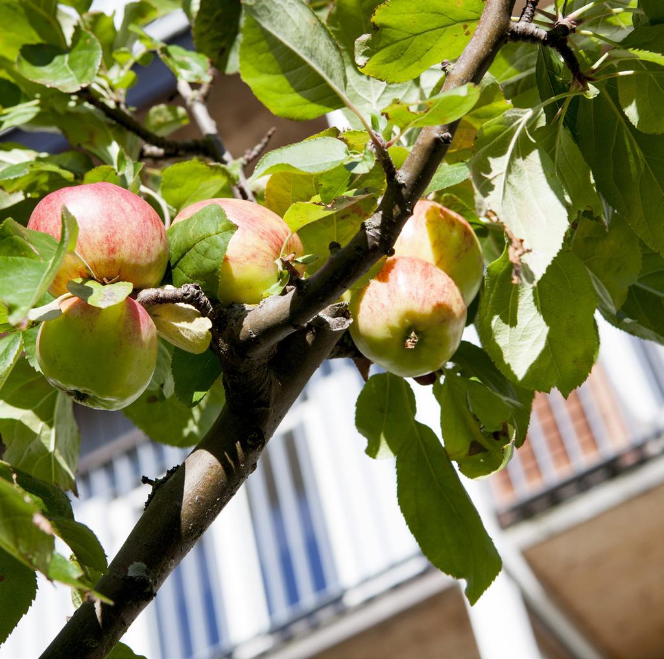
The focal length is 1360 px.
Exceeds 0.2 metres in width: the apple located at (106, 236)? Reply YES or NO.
NO
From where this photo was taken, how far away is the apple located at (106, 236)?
70.3 centimetres
